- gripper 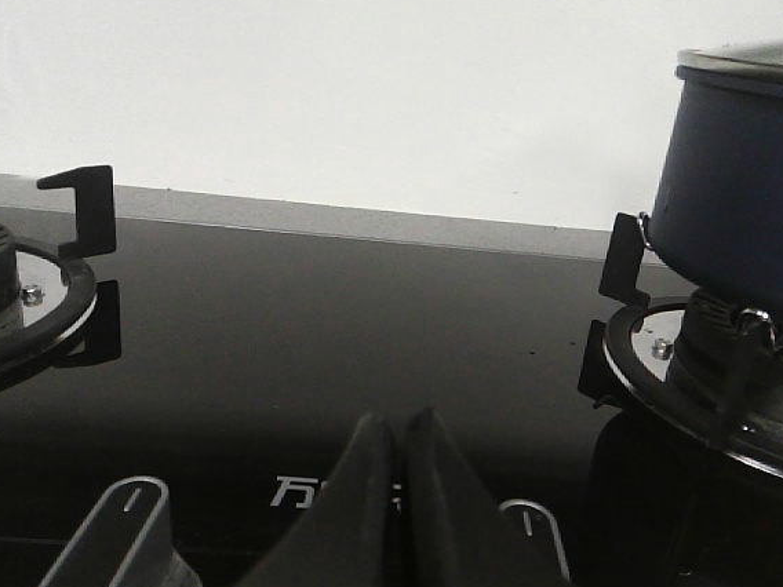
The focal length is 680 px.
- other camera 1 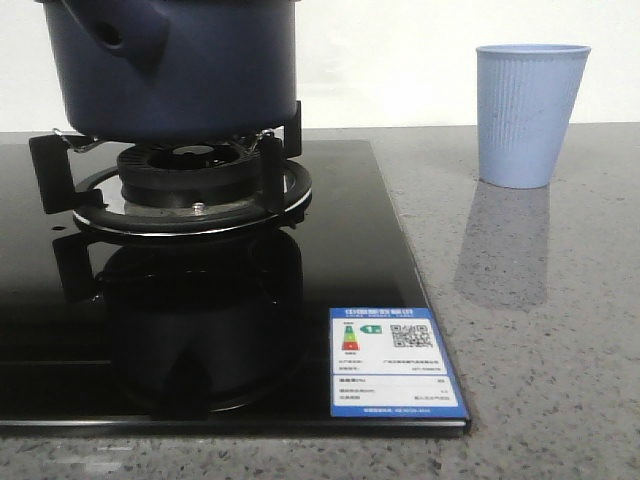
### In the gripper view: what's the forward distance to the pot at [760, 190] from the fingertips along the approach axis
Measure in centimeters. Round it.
Approximately 14 centimeters

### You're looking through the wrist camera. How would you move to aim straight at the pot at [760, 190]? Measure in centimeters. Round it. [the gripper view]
Right 13 centimeters; up 1 centimeter

